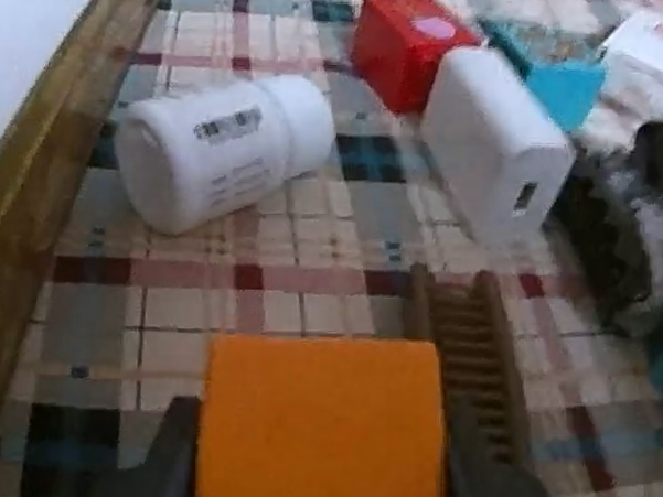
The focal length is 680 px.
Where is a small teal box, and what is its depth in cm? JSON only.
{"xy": [549, 73], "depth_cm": 23.0}
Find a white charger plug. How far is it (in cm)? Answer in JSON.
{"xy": [494, 146], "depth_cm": 18.3}
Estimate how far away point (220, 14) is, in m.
0.275
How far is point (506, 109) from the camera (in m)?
0.186
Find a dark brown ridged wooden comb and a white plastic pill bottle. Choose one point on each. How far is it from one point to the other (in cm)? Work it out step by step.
Dark brown ridged wooden comb: at (477, 362), depth ≈ 15.3 cm
White plastic pill bottle: at (218, 155), depth ≈ 16.4 cm
Gap in the image plane ≈ 7.9 cm
Depth gap = 16.4 - 15.3 = 1.1 cm
Total distance = √(gap in the image plane² + depth gap²) = √(7.9² + 1.1²) = 8.0 cm
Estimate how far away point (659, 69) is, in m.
0.259
